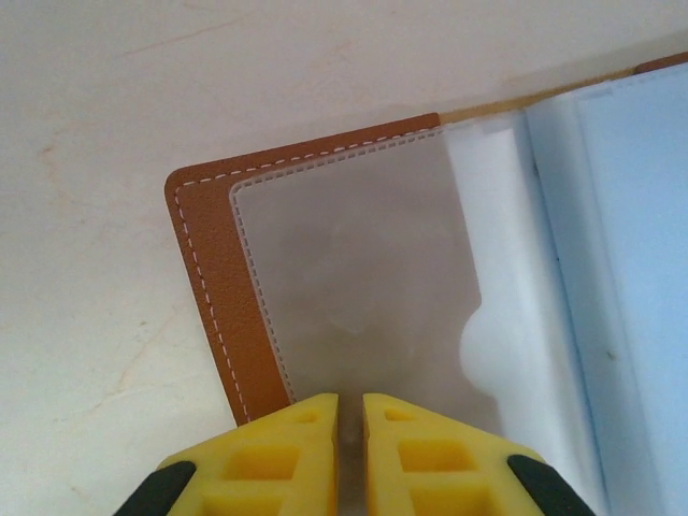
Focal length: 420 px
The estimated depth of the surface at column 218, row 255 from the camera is 10 centimetres.
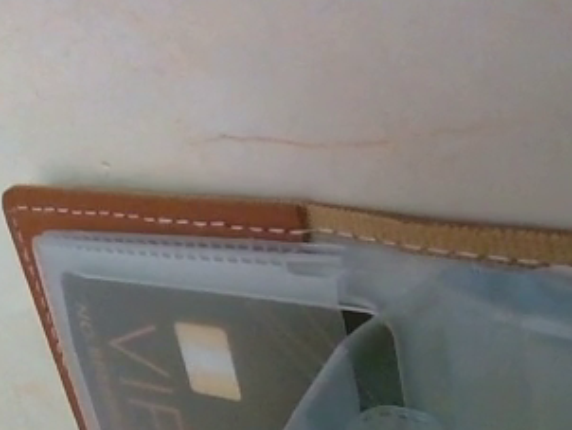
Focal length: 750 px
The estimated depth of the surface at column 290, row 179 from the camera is 9 centimetres.
